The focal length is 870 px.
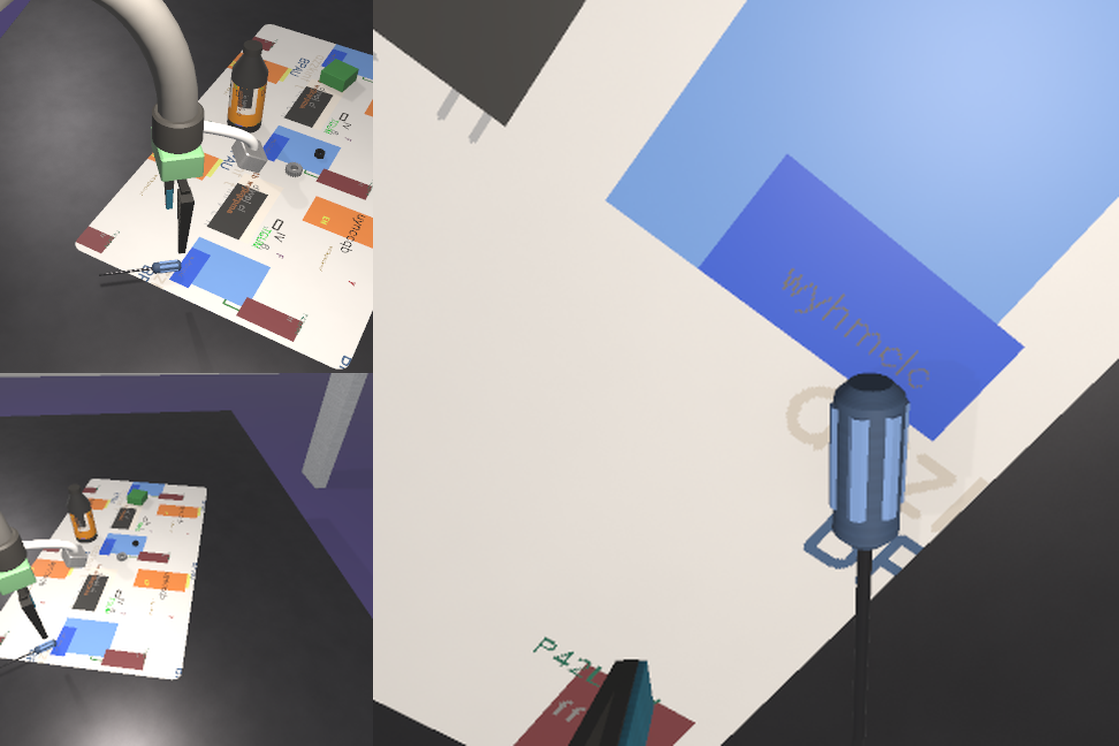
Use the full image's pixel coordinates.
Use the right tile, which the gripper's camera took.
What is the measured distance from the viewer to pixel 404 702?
23.9 centimetres

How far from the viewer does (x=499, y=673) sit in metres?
0.234

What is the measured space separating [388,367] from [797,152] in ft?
0.332

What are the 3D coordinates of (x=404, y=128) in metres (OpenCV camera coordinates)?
(-0.066, -0.048, 0.176)

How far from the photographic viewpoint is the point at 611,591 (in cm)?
22.1

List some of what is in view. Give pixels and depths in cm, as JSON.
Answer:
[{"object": "screwdriver", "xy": [865, 500], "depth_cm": 18.8}]

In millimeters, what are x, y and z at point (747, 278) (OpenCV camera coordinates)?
(1, -20, 186)

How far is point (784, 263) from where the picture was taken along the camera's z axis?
184 millimetres

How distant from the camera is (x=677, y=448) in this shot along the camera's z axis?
0.667ft

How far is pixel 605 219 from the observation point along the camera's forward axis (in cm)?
18.2

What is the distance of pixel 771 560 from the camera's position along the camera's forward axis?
0.215 meters

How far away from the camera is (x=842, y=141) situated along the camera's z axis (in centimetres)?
17.3
